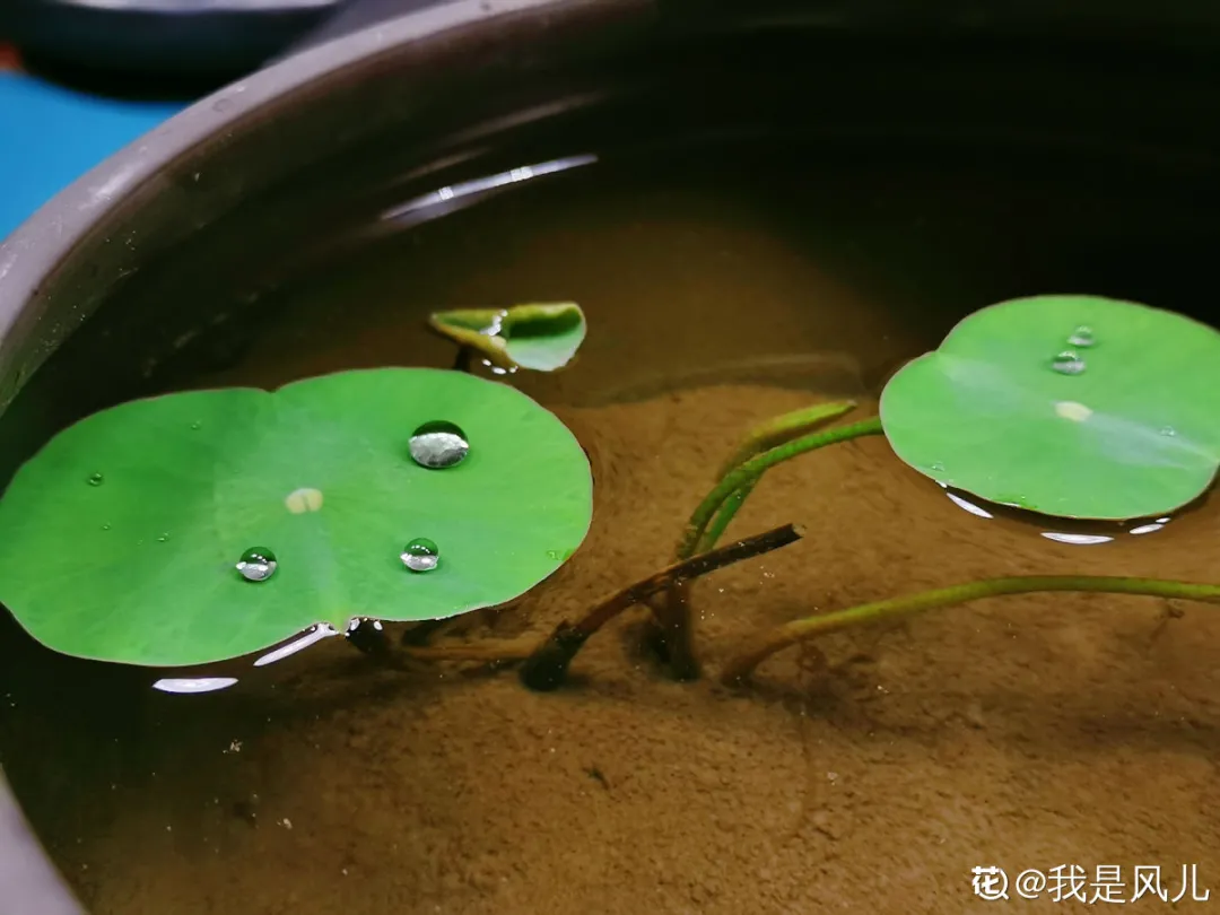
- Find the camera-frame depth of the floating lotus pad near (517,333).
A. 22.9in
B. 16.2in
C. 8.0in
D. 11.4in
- D.
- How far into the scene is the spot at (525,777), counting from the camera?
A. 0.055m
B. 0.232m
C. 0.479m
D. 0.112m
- B.
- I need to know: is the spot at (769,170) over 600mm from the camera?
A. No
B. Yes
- A.
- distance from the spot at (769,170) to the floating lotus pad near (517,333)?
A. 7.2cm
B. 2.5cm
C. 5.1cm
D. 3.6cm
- A.
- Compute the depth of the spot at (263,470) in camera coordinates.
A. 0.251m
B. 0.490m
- A.
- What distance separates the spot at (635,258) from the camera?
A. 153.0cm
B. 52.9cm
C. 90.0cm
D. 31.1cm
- D.
